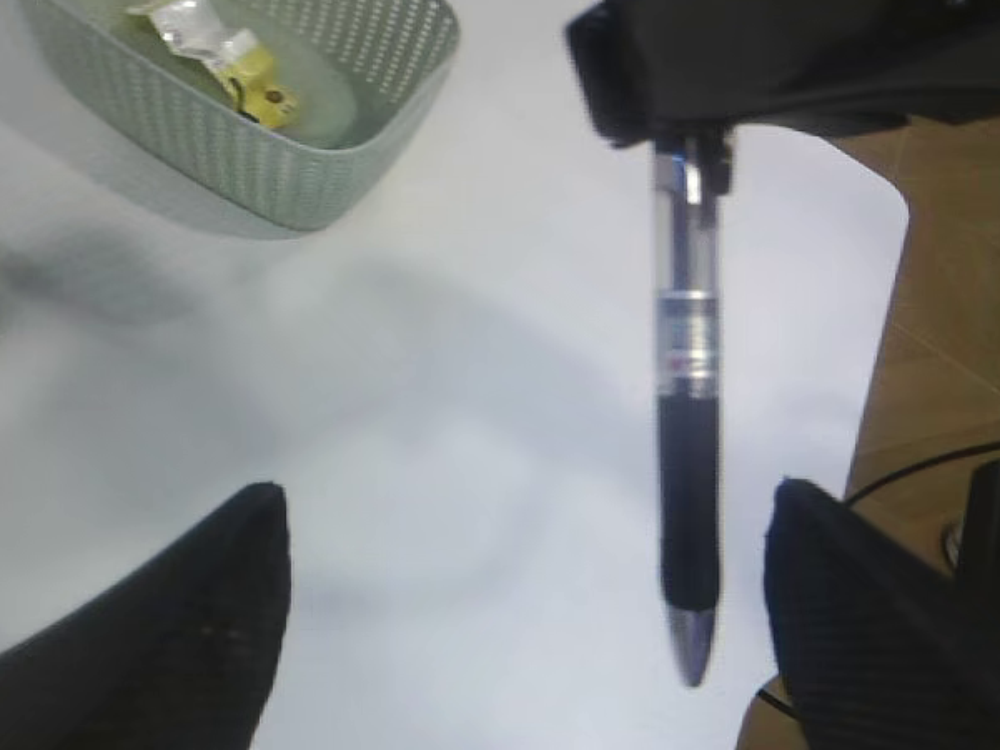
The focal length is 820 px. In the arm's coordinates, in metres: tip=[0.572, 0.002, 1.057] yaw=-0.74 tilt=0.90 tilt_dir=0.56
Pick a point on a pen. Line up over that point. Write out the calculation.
Pen: pixel (688, 163)
Going straight down, the gripper lands at: (304, 685)
Gap right in the image ≈ 0.019 m
Gap up in the image ≈ 0.058 m
Image right, in the arm's axes = (cos(yaw), sin(yaw)) = (cos(-0.74), sin(-0.74)) = (0.738, -0.674)
Image up, in the arm's axes = (-sin(yaw), cos(yaw)) = (0.674, 0.738)
Move = gap right × image right + gap up × image up = 0.019 × (0.738, -0.674) + 0.058 × (0.674, 0.738) = (0.053, 0.030) m
Target = tip + move = (0.572, 0.002) + (0.053, 0.030) = (0.625, 0.032) m
Distance to move = √(0.053² + 0.030²) = 0.061 m
Already lined up (within 0.02 m)? 0.061 ≥ 0.02, so no
